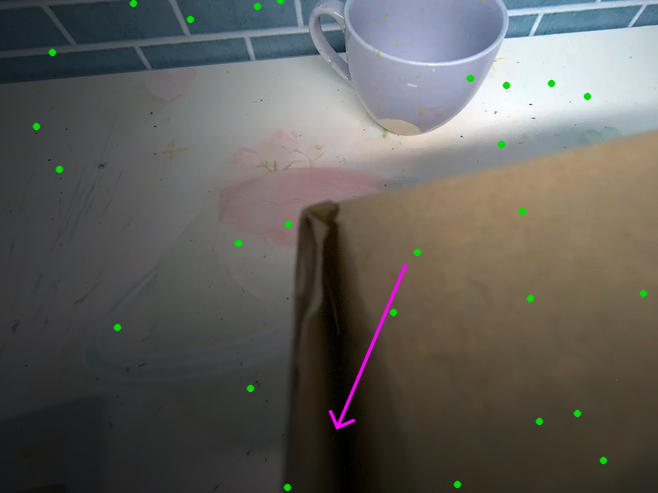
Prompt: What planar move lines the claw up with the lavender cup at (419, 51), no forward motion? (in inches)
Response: right 2.7, up 4.9

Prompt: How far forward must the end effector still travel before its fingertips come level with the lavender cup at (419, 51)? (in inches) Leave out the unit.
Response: 10.5

